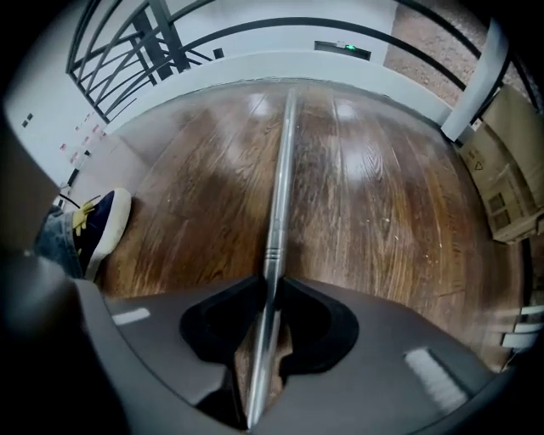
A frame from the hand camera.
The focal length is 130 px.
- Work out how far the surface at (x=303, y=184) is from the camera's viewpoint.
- The camera is 0.131 metres from the surface at (x=303, y=184).
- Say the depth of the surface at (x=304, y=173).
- Looks like 0.136 metres.
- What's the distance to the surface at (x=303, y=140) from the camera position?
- Roughly 0.153 metres.
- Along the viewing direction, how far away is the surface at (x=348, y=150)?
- It's about 0.138 metres away.
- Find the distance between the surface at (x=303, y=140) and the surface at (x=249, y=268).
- That's roughly 0.165 metres.
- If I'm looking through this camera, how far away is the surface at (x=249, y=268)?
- It's roughly 0.108 metres from the lens.
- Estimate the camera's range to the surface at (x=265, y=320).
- About 0.093 metres.
